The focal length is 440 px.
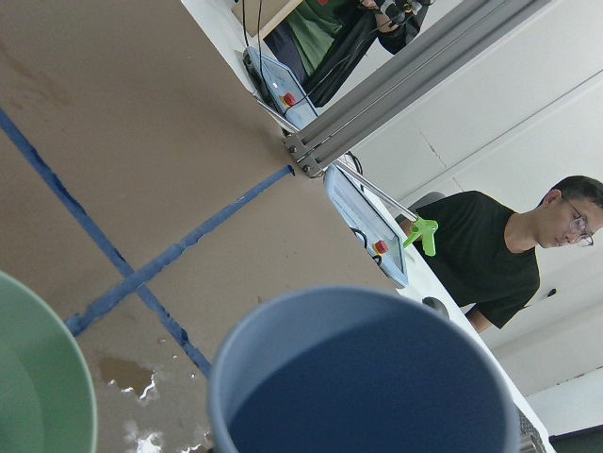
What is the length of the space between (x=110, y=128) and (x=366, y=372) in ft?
0.919

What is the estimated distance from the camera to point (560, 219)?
1.388 meters

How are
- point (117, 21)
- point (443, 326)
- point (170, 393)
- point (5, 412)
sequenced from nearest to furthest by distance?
1. point (443, 326)
2. point (5, 412)
3. point (170, 393)
4. point (117, 21)

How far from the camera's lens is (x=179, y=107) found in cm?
44.1

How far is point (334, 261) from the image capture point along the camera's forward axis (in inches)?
21.30

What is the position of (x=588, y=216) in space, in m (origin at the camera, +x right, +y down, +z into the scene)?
(0.893, -0.026, 1.359)

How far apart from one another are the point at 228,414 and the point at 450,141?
2.474m

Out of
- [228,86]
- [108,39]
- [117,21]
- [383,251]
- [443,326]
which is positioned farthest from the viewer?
[383,251]

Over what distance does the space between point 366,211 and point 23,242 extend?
0.871 metres

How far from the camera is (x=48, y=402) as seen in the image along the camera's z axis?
170 millimetres

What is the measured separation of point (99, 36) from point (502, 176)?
7.795 ft

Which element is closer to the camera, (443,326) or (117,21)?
(443,326)

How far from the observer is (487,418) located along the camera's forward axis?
0.125 metres

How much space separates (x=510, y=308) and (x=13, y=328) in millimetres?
1647

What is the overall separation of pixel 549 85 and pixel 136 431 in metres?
2.515

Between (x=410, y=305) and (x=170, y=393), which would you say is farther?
(x=170, y=393)

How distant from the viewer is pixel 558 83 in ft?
7.163

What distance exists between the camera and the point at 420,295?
1117 mm

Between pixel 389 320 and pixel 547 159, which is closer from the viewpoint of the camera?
pixel 389 320

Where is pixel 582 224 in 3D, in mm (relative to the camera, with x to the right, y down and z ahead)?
(880, -3, 1366)

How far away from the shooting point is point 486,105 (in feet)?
7.547

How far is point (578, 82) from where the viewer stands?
2.161 m

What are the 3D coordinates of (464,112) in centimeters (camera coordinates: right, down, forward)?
(86.6, -60.2, 234.0)
